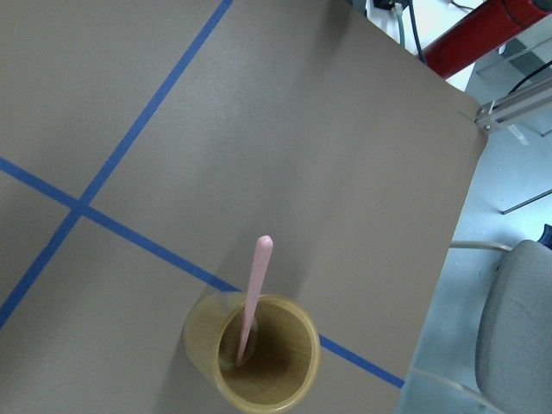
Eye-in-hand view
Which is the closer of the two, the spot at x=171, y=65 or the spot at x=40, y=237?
The spot at x=40, y=237
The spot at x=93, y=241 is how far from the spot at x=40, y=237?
4.4 cm
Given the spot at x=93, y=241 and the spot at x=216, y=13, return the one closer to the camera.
The spot at x=93, y=241
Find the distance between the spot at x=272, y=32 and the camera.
48.2 cm
